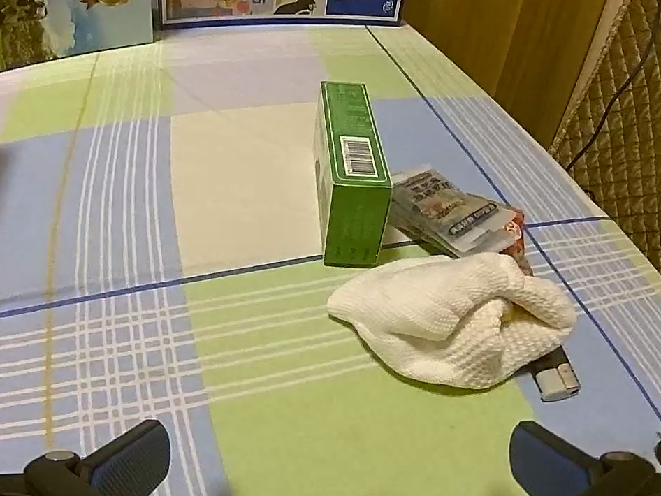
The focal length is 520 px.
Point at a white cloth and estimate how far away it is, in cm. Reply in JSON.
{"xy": [452, 323], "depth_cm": 22.3}
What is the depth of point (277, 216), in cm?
31.2
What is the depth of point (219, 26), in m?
0.504
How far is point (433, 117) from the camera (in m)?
0.421
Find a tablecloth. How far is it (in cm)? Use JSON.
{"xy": [242, 191], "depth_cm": 32.4}
